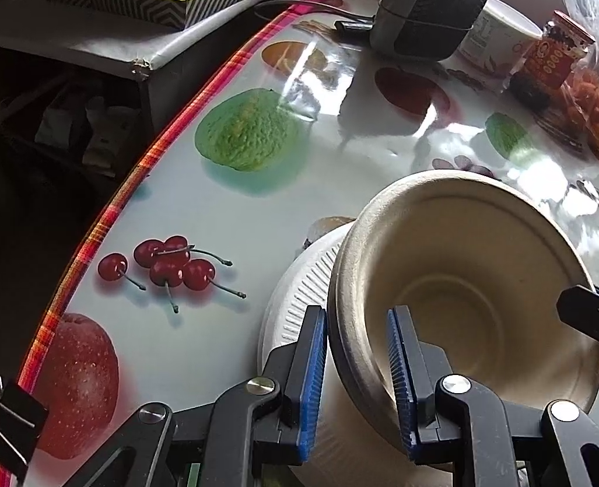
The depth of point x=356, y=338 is 11cm.
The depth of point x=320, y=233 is 22cm.
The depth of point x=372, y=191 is 24cm.
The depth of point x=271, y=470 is 15cm.
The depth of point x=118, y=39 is 31cm.
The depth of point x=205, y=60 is 41cm.
